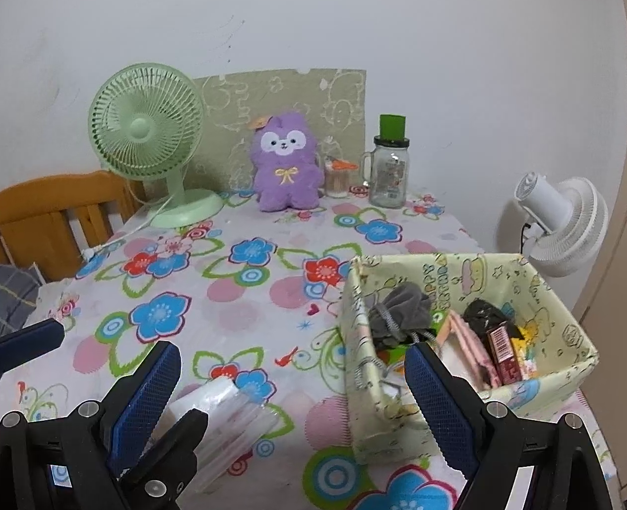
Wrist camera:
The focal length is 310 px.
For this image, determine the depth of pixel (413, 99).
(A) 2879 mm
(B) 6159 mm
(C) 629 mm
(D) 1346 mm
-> (C) 629 mm
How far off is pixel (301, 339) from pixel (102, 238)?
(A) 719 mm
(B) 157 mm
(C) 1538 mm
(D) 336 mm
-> (A) 719 mm
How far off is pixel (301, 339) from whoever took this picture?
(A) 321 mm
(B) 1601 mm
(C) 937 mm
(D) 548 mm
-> (A) 321 mm
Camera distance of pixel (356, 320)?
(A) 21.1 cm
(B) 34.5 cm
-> (A) 21.1 cm
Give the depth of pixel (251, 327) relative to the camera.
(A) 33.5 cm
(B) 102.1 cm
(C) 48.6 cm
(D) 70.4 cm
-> (A) 33.5 cm
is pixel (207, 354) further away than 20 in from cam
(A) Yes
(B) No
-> (B) No
